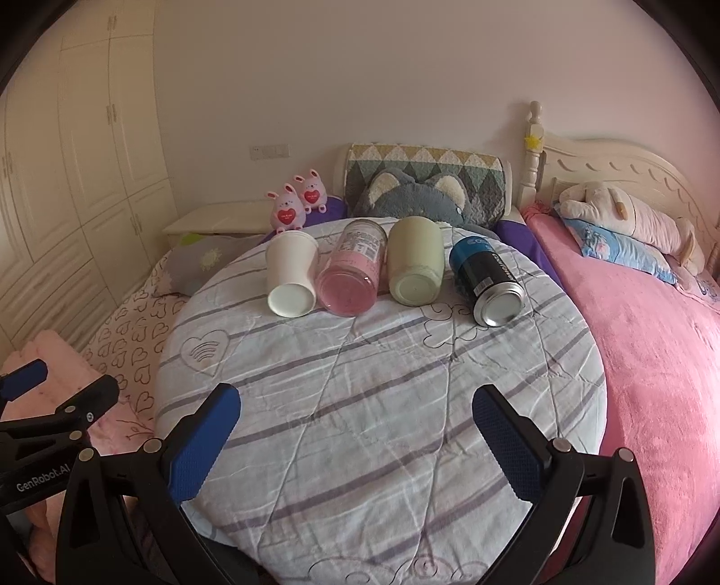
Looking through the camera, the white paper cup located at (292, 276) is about 293mm away.
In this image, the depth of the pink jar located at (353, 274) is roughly 289mm.
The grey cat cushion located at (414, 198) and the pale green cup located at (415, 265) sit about 727mm from each other.
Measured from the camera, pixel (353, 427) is 209mm away.
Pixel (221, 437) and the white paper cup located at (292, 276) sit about 220mm from each other.
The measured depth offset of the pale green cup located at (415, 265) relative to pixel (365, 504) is 139mm.
